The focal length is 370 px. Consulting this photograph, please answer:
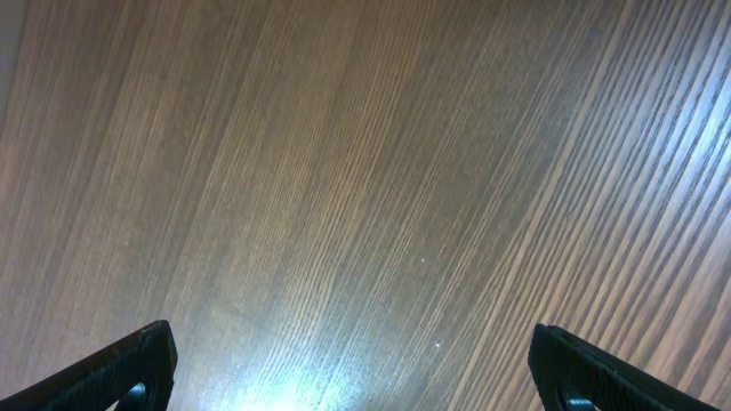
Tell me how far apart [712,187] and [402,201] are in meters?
0.204

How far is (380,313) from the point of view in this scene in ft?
0.972

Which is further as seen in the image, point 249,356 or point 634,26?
point 249,356

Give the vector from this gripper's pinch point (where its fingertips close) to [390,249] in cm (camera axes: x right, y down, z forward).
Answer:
(2.2, 0.1, 19.8)

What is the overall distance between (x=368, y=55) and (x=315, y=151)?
86 millimetres

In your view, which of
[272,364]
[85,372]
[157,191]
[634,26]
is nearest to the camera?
[85,372]

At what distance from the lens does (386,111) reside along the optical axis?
11.37 inches

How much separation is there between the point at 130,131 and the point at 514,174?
0.341m

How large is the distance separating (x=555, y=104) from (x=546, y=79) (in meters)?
0.019

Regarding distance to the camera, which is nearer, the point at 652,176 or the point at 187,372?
the point at 652,176

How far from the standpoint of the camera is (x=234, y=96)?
31.9 centimetres

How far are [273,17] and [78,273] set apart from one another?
317mm

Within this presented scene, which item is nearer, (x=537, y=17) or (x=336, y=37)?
(x=537, y=17)

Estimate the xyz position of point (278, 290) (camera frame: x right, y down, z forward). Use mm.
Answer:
(-72, 74, 318)

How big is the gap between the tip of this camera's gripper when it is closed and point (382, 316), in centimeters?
21.0

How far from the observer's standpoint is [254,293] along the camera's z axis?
12.73 inches

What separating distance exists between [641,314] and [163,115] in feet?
1.360

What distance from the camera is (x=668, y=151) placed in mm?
245

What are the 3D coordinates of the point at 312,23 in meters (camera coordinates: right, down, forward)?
(-0.040, -0.147, 0.300)

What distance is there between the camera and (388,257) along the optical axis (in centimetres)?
29.3

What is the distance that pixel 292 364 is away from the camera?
318mm

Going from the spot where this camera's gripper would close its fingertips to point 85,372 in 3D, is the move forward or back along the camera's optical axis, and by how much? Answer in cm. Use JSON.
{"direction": "back", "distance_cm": 3.0}

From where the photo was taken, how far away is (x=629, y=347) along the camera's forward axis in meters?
0.256

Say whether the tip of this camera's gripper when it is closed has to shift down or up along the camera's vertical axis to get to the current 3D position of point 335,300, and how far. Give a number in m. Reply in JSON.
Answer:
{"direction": "down", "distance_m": 0.045}

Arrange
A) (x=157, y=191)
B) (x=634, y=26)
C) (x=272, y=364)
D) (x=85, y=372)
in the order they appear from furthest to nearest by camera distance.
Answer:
(x=157, y=191) > (x=272, y=364) > (x=634, y=26) > (x=85, y=372)

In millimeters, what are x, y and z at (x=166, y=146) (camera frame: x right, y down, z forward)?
(-180, -53, 338)

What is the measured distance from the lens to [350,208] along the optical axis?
29.9cm
